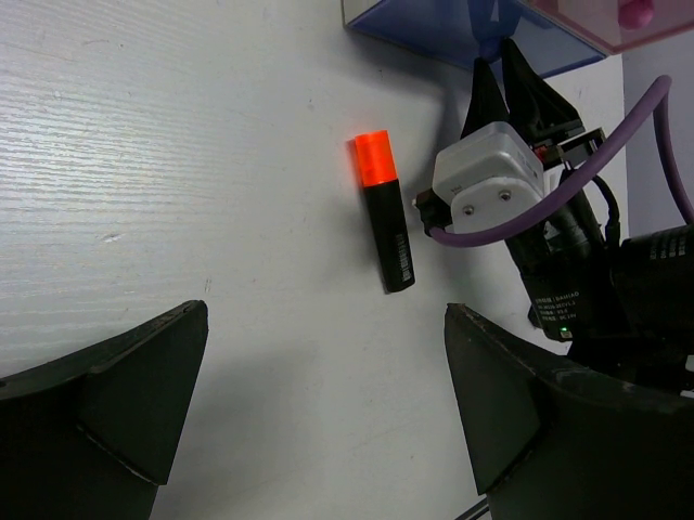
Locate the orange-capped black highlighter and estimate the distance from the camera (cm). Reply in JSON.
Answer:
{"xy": [385, 213], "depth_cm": 27.5}

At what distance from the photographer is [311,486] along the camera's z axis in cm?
25.0

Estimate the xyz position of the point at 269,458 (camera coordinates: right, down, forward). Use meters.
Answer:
(-0.038, 0.107, 0.232)

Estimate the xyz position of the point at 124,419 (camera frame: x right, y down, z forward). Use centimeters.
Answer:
(-4.8, 3.5, 9.4)

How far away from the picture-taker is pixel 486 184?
0.196 m

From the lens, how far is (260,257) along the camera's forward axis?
0.755 feet

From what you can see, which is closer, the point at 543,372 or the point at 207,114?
the point at 543,372

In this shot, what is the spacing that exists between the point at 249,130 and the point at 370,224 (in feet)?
0.326

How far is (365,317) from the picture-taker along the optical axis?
28.0 cm

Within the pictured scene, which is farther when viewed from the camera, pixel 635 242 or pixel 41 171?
pixel 635 242

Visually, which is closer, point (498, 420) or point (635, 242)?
point (498, 420)

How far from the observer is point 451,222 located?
22.9cm

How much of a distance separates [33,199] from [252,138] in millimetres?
105

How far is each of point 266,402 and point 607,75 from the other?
2.090 ft

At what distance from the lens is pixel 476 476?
0.380ft

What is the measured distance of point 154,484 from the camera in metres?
0.110

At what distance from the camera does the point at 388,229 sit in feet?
0.909

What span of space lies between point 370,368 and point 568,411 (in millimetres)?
218
